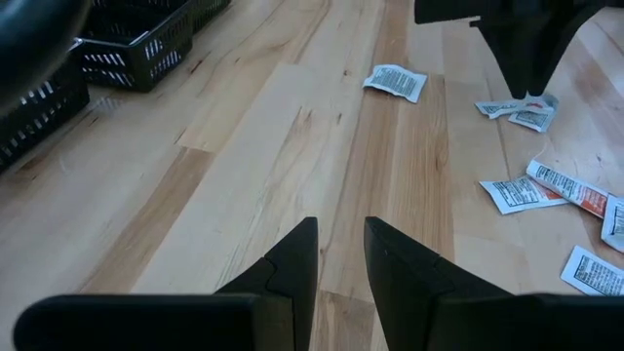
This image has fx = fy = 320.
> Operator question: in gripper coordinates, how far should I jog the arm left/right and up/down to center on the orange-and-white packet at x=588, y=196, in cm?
Right by 18.9 cm, down by 3.4 cm
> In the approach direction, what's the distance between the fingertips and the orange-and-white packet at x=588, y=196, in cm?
11.3 cm
